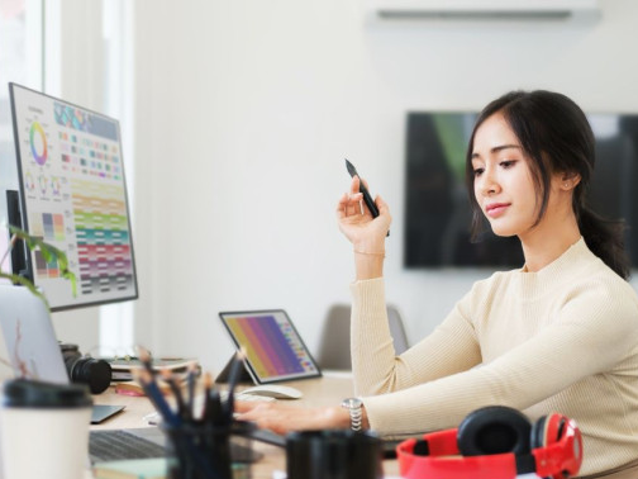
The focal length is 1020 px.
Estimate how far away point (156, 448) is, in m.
1.303
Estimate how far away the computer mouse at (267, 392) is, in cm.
200.8
